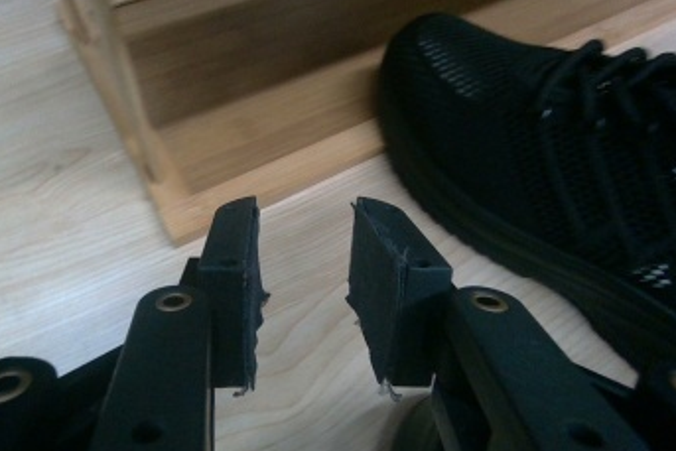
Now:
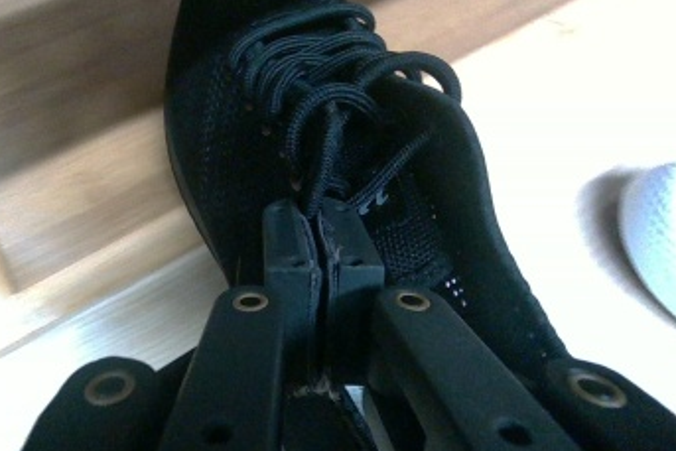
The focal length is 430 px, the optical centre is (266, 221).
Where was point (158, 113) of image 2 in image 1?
[296, 82]
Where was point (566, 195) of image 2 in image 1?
hidden
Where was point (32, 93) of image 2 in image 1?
[196, 68]
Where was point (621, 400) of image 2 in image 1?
on the gripper
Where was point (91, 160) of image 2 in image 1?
[246, 111]
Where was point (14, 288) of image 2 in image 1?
[192, 192]
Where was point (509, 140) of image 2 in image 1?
hidden
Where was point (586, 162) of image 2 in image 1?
hidden
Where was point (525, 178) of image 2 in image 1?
hidden
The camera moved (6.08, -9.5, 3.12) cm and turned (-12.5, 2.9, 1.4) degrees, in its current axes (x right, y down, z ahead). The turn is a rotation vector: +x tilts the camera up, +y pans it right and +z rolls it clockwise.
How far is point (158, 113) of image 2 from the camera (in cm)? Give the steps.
In image 1: (296, 82)
Lens distortion: small
Corrected for the turn = (296, 82) rotated by (12.5, -2.9, -1.4) degrees = (271, -31)
Disparity in y = -31 - 113 = -144 px
Pixels from centre = -31 - 221 = -252 px
Depth = (focal length * move down - pixels from centre * move ahead) / disparity = (430 * (-9.5) - (-252) * 3.12) / (-144) = (-4085 - (-786.24)) / (-144) = -3298.76 / (-144) = 22.9 cm
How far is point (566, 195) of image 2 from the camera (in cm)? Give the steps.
In image 1: hidden, so can't triangulate
Depth ≈ 23.2 cm
